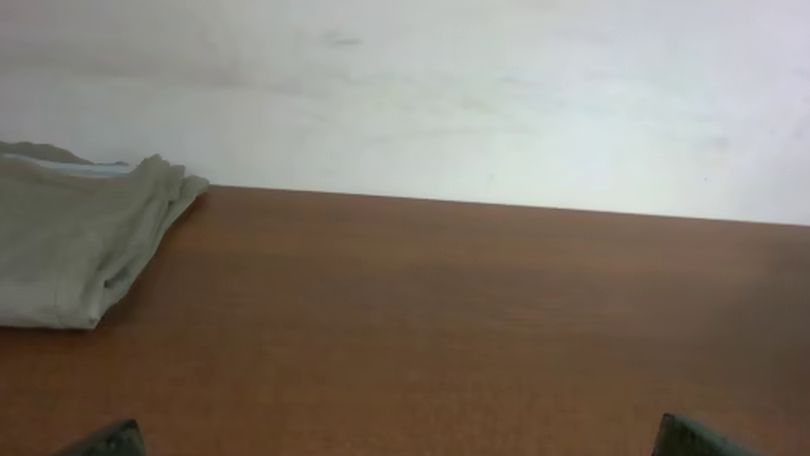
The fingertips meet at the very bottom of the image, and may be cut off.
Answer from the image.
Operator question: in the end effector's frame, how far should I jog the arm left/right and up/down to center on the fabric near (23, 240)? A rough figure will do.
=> Move the gripper 29 centimeters to the left and 9 centimeters down.
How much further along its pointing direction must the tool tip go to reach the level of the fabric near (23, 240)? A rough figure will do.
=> Approximately 29 centimeters.
